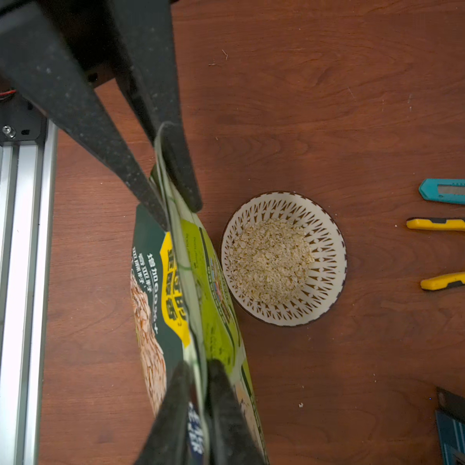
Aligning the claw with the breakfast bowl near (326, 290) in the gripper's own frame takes 4.6 in right and 2.7 in down.
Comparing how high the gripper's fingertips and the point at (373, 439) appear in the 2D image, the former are higher.
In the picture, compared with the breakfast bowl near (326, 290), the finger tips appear lower.
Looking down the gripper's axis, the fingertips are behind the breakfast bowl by 5.2 in.
